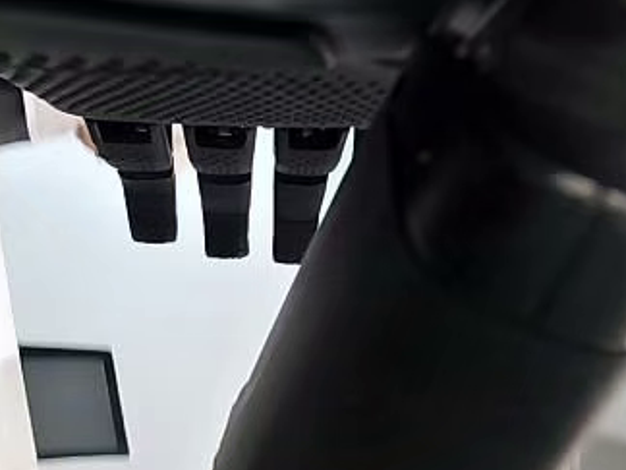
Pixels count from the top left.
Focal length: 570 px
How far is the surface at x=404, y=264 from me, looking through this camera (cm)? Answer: 5.5 cm
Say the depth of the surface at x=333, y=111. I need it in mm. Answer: 86 mm
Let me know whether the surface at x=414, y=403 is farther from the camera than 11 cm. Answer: nope
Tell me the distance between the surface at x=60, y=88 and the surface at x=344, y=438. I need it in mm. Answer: 62 mm
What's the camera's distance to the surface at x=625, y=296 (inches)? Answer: 2.1 in
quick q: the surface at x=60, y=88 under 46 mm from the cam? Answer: nope
